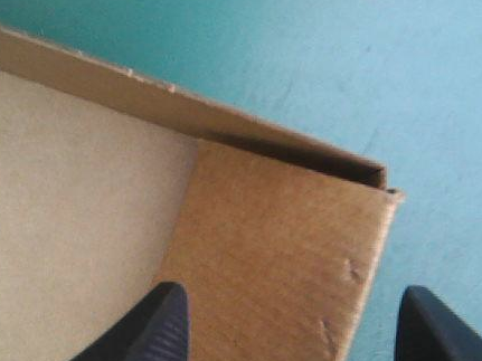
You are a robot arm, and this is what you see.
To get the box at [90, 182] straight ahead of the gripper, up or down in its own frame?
It's down in the gripper's frame.
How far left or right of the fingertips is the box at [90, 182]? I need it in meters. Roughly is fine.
Best guess: 0.10 meters to the left.
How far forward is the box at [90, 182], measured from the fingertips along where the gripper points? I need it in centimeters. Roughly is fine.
14 centimeters ahead.
